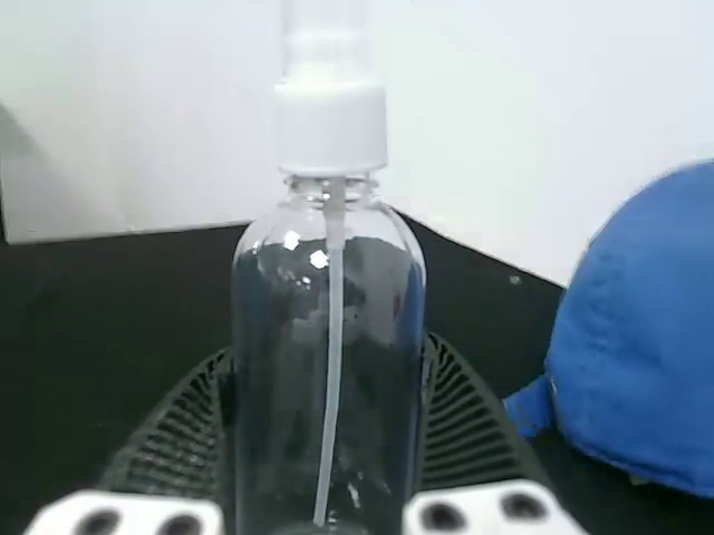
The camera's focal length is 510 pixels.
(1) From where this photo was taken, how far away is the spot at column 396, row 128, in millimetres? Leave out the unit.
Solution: 529
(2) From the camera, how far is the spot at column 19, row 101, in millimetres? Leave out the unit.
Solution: 1390
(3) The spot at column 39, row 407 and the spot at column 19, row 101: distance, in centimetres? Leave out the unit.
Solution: 152.2
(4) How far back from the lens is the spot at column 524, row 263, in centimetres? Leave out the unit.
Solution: 42.5
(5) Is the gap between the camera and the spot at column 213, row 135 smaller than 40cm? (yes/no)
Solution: no
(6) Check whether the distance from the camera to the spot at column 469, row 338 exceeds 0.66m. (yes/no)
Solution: no
